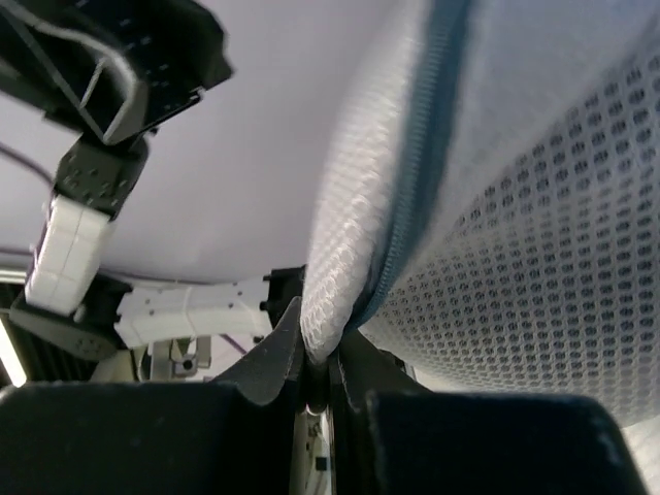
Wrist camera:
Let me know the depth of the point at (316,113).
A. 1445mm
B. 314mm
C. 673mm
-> C.
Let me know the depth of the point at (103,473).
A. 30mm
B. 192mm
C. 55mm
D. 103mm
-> A.
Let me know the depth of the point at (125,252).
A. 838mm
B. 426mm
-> A.
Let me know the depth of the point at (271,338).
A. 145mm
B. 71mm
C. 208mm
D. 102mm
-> D.
